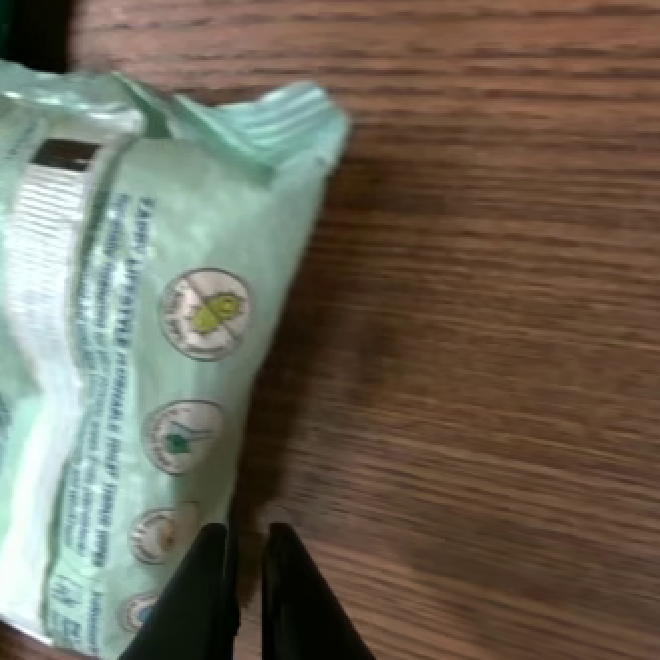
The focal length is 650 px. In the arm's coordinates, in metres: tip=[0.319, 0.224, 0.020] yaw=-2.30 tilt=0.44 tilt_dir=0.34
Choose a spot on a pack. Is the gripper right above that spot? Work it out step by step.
Pack: pixel (110, 201)
Where the gripper would land: (311, 466)
Offset right in the picture ≈ -0.018 m
Offset up in the picture ≈ 0.051 m
Picture right, in the arm's axes = (cos(yaw), sin(yaw)) = (cos(-2.30), sin(-2.30)) = (-0.666, -0.746)
Picture up, in the arm's axes = (-sin(yaw), cos(yaw)) = (0.746, -0.666)
Move = offset right · picture right + offset up · picture up = -0.018 · (-0.666, -0.746) + 0.051 · (0.746, -0.666) = (0.050, -0.021) m
New position = tip + move = (0.319, 0.224) + (0.050, -0.021) = (0.369, 0.203) m
Distance to move = √(0.050² + (-0.021)²) = 0.054 m
Lined up (within 0.02 m)? 0.054 ≥ 0.02, so no
